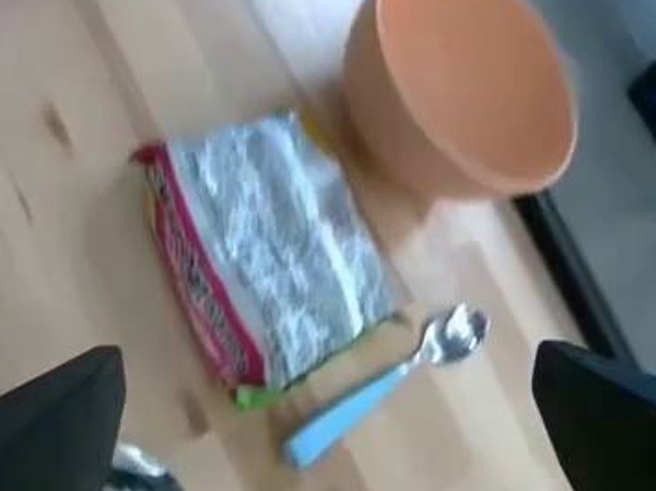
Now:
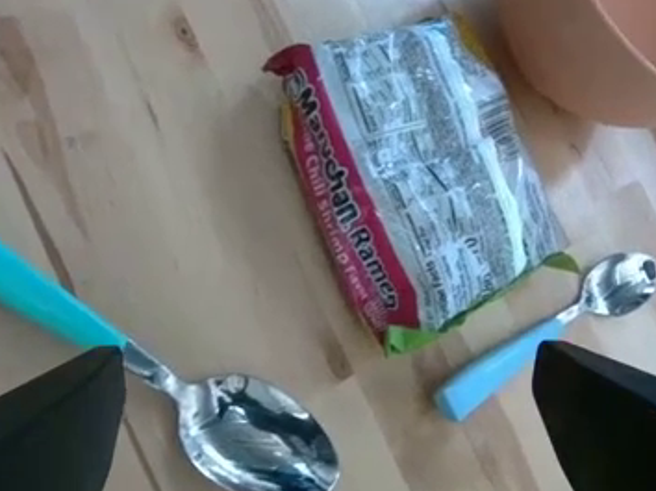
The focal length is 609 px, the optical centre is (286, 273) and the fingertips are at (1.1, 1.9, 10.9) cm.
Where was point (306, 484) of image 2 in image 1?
out of view
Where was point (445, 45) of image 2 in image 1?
[288, 141]
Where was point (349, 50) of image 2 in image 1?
[200, 151]
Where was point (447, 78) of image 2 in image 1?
[289, 171]
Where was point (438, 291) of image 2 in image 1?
[281, 356]
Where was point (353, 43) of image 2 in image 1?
[204, 143]
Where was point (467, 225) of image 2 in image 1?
[307, 297]
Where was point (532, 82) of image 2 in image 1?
[376, 160]
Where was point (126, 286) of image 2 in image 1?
out of view
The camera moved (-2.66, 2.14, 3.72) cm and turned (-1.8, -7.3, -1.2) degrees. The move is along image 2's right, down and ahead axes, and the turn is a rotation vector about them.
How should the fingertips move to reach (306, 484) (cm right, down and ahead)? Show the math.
In image 1: out of view, so can't triangulate
Depth ≈ 20.1 cm
Right of the camera = (x − centre x) × depth / focal length = (306 − 286) × 20.1 / 609 = 0.7 cm
Down from the camera = (y − centre y) × depth / focal length = (484 − 273) × 20.1 / 609 = 7.0 cm
Offset = (right, down, depth) − fingertips = (0.7, 7.0, 20.1) − (1.1, 1.9, 10.9) = (-0.4, 5.1, 9.2) cm
Between the fingers? no
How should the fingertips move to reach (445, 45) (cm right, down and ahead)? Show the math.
In image 1: (288, 141)
Lens distortion: small
With the camera's turn undone = (288, 141) rotated by (1.8, 7.3, 1.2) degrees = (369, 120)
Parallax in x = 369 − 445 = -76 px
Pixels from centre = 369 − 286 = 83 px
Depth = (focal length × move right − pixels from centre × move ahead) / parallax = (609 × (-2.66) − 83 × 3.72) / (-76) = (-1619.94 − 308.76) / (-76) = -1928.7 / (-76) = 25.4 cm
Right of the camera = (x − centre x) × depth / focal length = (445 − 286) × 25.4 / 609 = 6.6 cm
Down from the camera = (y − centre y) × depth / focal length = (45 − 273) × 25.4 / 609 = -9.5 cm
Offset = (right, down, depth) − fingertips = (6.6, -9.5, 25.4) − (1.1, 1.9, 10.9) = (5.5, -11.4, 14.5) cm
Between the fingers? no
